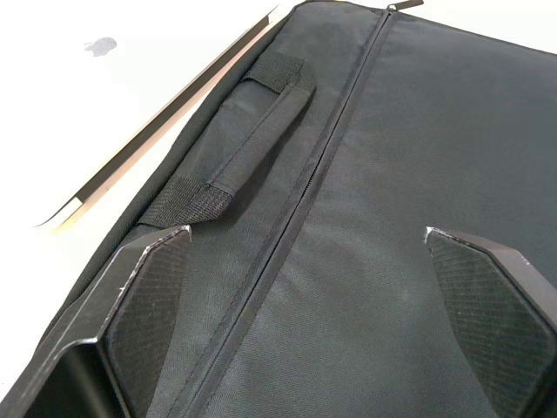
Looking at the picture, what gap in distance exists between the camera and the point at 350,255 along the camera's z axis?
0.20 m

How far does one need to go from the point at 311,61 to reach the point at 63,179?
207 mm

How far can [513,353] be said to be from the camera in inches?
2.62

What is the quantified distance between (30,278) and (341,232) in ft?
0.62

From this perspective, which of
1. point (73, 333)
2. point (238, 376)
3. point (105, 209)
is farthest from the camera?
point (105, 209)

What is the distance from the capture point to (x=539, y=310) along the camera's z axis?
6.1 centimetres

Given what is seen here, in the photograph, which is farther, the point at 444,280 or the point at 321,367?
the point at 321,367

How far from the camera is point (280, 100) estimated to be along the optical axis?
0.24 meters

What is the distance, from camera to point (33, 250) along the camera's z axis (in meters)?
0.21

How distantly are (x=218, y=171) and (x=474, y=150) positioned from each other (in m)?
0.18

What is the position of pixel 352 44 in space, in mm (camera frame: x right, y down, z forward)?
(62, -139, 289)

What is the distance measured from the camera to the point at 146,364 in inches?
2.76

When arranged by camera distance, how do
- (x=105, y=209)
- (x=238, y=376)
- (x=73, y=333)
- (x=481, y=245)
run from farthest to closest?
(x=105, y=209), (x=238, y=376), (x=481, y=245), (x=73, y=333)

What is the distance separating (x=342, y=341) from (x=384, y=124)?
0.535 ft

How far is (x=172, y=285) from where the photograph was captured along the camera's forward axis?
0.09 meters

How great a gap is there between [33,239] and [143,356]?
7.74 inches

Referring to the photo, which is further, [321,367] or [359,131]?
[359,131]

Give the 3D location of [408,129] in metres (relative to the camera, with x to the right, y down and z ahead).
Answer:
(0.098, -0.059, 0.257)

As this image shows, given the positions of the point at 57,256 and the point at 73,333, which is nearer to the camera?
the point at 73,333

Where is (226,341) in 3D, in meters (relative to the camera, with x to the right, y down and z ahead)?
(-0.027, 0.069, 0.176)

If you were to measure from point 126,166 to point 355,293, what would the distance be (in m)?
0.18

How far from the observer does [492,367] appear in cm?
7.3

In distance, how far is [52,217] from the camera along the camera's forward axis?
22.5cm
